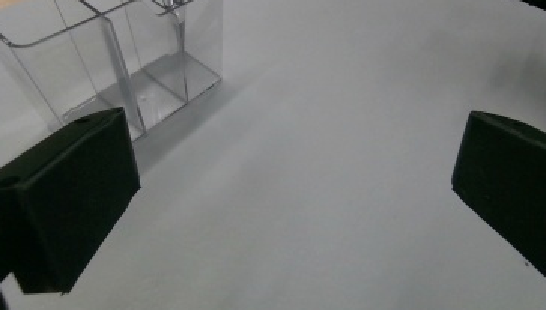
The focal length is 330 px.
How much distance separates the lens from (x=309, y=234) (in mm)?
212

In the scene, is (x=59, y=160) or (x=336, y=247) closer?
(x=59, y=160)

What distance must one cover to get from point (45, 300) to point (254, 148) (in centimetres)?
15.3

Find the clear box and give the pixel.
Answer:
(107, 54)

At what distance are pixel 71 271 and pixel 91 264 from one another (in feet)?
0.470

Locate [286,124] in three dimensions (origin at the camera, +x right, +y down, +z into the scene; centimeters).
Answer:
(1.1, -2.5, 26.1)

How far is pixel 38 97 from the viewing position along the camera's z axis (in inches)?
6.71

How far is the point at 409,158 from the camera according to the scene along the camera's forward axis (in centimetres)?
25.7

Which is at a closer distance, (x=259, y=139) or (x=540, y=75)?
(x=259, y=139)

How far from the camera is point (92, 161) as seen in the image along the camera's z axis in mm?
71

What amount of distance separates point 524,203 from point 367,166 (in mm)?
180

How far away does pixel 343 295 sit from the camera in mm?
192

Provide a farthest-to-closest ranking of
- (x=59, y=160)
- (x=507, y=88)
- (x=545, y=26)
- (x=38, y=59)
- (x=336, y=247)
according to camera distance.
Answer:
(x=545, y=26) > (x=507, y=88) > (x=336, y=247) > (x=38, y=59) > (x=59, y=160)

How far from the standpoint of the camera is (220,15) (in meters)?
0.228

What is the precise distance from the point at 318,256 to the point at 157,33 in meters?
0.166

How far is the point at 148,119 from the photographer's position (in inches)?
9.20

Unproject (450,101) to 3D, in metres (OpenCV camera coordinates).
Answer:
(0.166, -0.050, 0.301)

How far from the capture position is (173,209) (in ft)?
0.689
